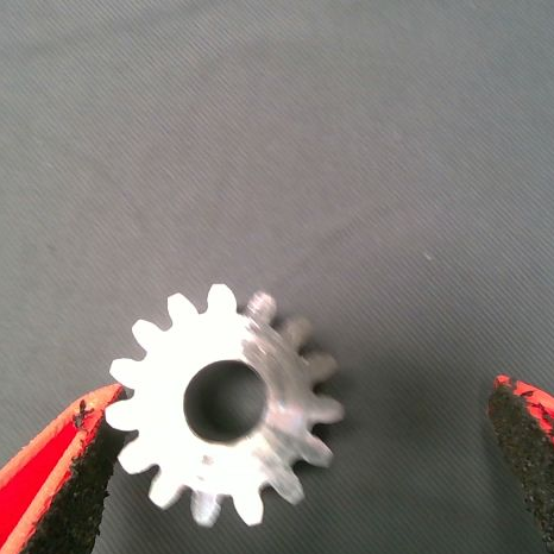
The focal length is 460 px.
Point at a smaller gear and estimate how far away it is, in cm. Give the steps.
Pixel: (164, 381)
Edges: (153, 503), (278, 328)
Apparent size = √((278 − 153)² + (503 − 328)²) = 215 px
True size ≈ 3.6 cm
Distance from the camera = focal length × true size / apparent size = 460 × 3.6 / 215 = 7.7 cm
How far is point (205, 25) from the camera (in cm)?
11.5
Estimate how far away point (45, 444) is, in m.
0.08
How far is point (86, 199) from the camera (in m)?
0.11
